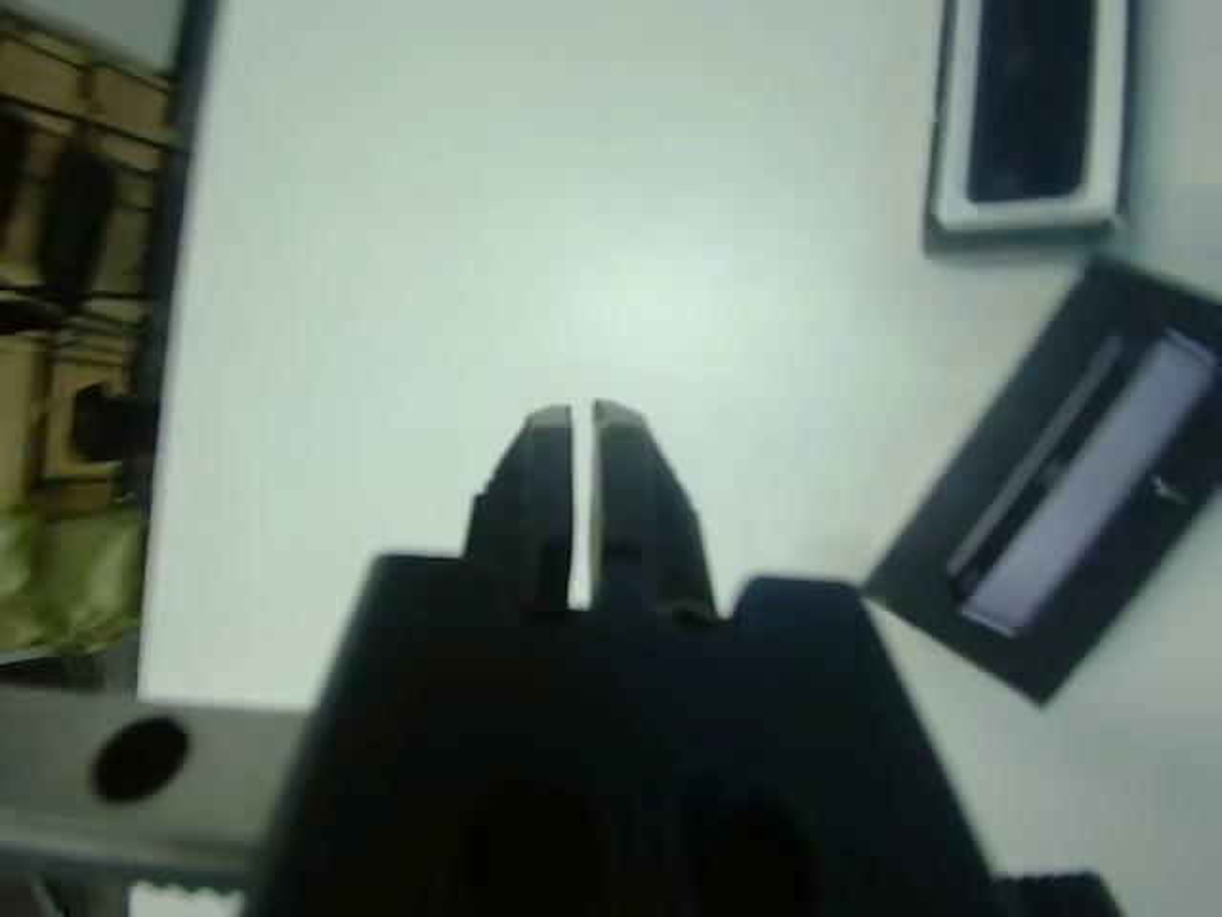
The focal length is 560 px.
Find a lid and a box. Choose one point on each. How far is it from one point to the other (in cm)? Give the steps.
Lid: at (1070, 497), depth: about 14.6 cm
Box: at (1026, 209), depth: about 15.4 cm
Offset across the image: about 7.9 cm
Depth offset = 15.4 - 14.6 = 0.8 cm
Distance = sqrt(offset across the image^2 + depth offset^2) = sqrt(7.9^2 + 0.8^2) = 7.9 cm
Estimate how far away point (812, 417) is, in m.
0.203
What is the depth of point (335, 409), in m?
0.352
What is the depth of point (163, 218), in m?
1.977
